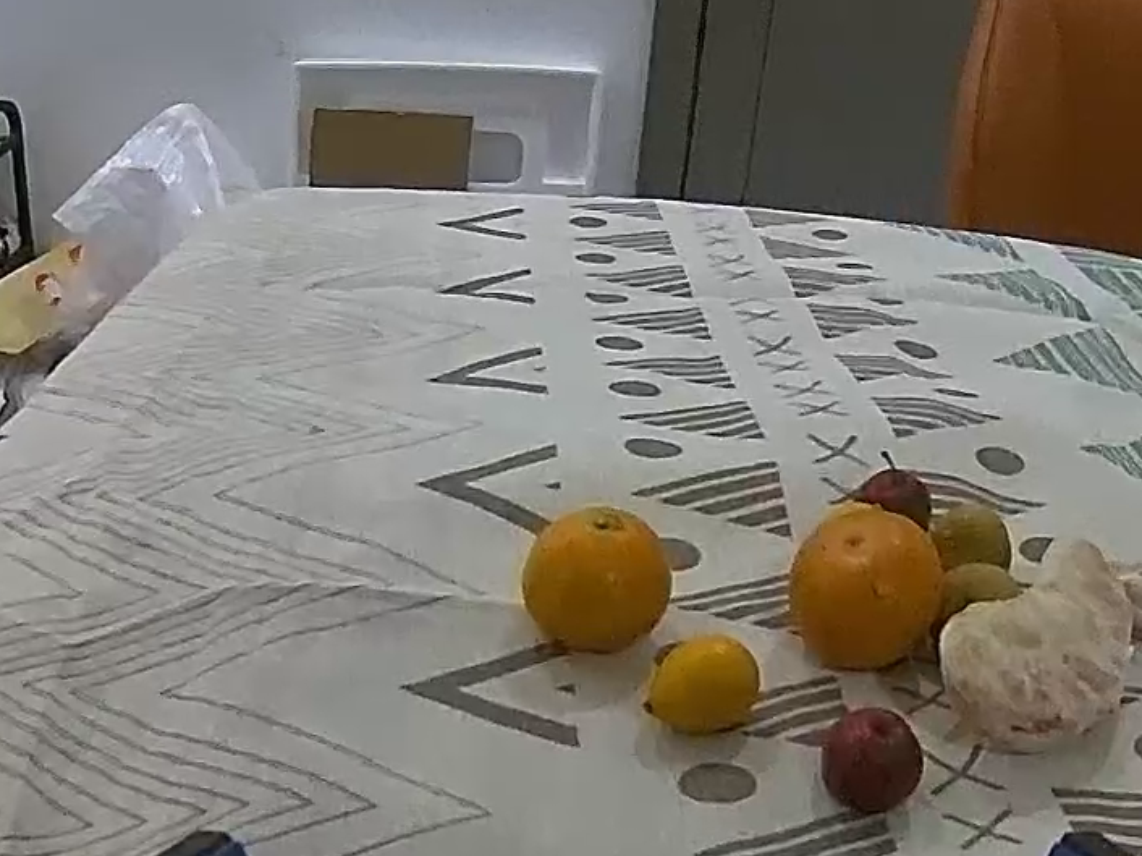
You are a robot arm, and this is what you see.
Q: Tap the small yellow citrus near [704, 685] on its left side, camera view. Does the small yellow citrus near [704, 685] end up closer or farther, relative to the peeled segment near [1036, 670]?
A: Closer.
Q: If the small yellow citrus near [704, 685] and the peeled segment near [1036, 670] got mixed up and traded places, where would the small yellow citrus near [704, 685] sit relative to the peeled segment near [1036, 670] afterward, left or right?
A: Right.
